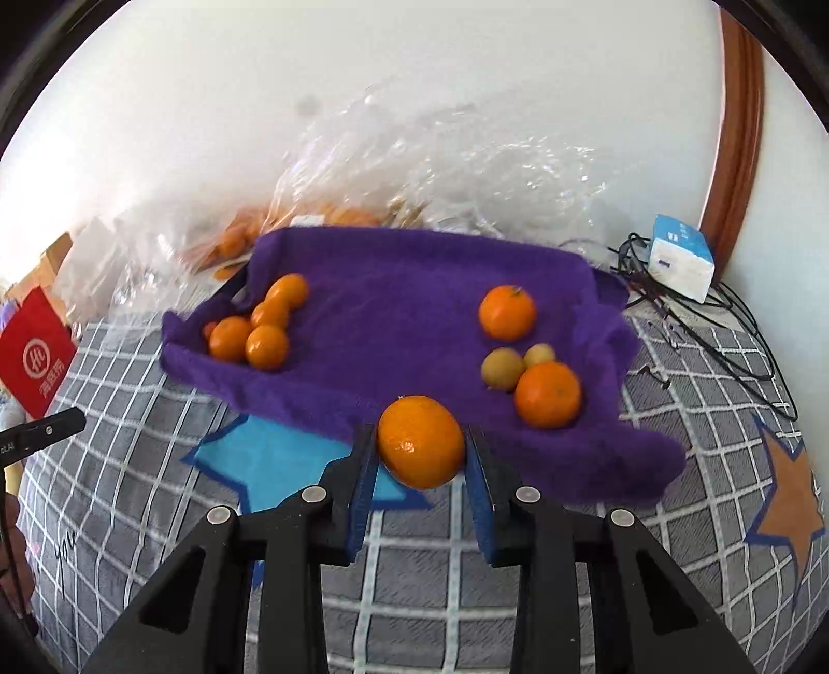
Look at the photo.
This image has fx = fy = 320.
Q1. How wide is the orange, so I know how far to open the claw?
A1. 1.4 in.

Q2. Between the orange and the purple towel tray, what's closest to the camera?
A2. The orange.

